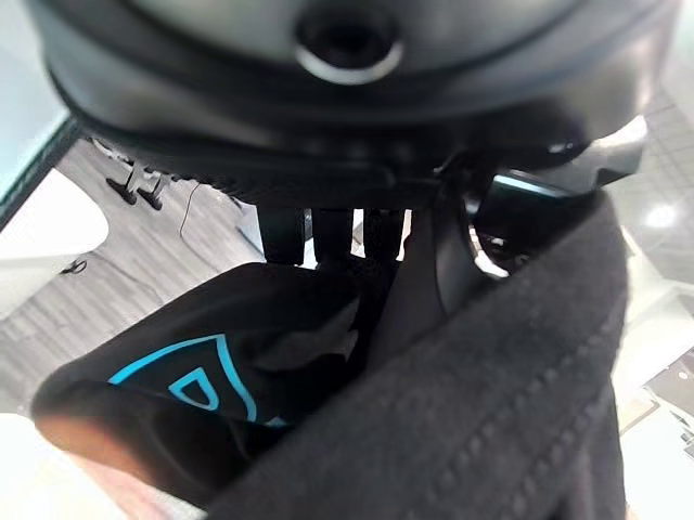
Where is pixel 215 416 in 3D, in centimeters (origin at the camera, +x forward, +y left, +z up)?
(7.4, 3.3, -3.3)

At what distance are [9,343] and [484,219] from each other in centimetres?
120.1

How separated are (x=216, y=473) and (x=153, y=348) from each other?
0.035m

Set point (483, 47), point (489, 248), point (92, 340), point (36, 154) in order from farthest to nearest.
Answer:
1. point (92, 340)
2. point (36, 154)
3. point (489, 248)
4. point (483, 47)

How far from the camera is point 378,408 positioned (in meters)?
0.048

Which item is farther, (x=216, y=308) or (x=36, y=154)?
(x=36, y=154)

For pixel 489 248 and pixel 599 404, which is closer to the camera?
pixel 599 404

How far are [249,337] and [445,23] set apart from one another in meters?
0.076

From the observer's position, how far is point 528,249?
0.071 m

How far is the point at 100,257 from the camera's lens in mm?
1069

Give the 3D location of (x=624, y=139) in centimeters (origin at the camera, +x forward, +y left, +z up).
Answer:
(6.1, -4.9, 2.5)

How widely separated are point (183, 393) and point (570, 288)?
0.083 meters

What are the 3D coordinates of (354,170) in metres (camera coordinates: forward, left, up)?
(0.060, 0.002, 0.019)

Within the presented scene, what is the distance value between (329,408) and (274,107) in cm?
4.7

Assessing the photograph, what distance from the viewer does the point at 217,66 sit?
0.152 ft

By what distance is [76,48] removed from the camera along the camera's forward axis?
0.143 feet

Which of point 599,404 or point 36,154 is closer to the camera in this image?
point 599,404

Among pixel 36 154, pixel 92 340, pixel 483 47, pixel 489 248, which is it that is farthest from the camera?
pixel 92 340

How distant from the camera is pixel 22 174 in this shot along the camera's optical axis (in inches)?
5.46

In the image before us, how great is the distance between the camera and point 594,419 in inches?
1.93

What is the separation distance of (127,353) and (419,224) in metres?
0.078

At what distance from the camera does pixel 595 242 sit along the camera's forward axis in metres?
0.060

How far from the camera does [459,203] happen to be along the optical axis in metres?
0.063
